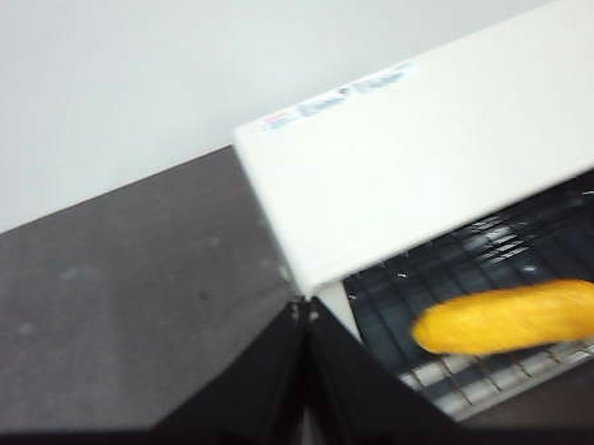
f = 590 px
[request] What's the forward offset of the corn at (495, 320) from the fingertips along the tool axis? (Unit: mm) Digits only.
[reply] 246
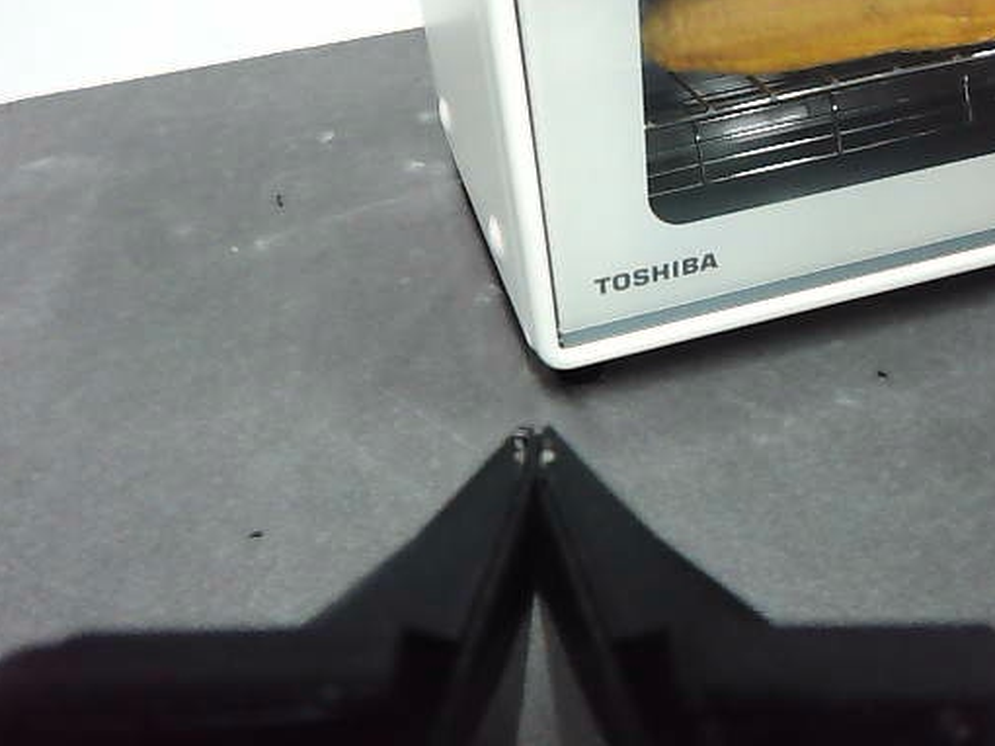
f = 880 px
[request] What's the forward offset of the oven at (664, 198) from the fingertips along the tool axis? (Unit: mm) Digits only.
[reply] 162
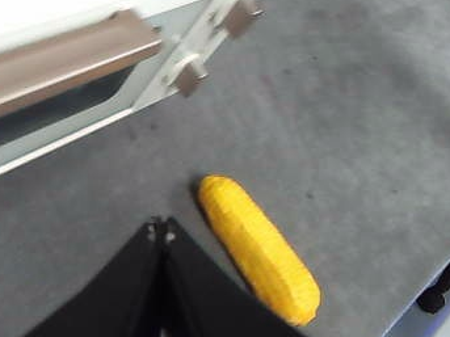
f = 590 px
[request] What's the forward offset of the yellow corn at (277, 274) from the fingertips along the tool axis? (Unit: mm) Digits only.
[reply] 276
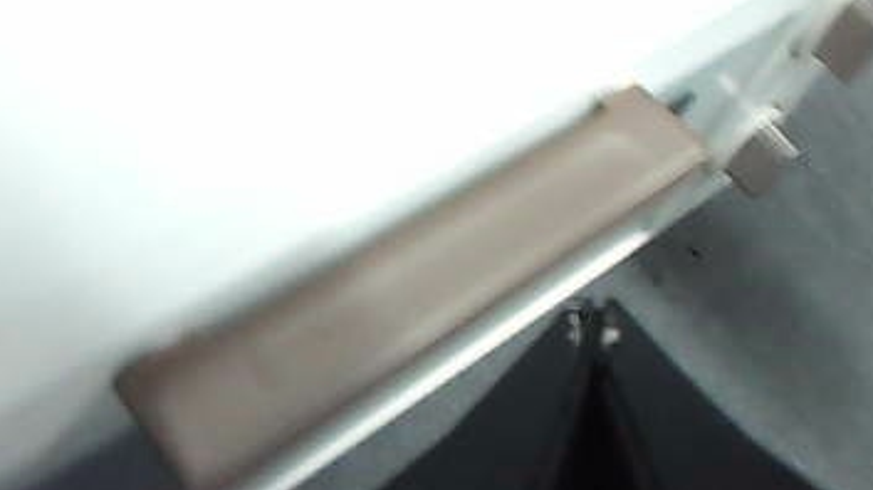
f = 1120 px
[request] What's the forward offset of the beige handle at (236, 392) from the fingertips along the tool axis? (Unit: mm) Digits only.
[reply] 66
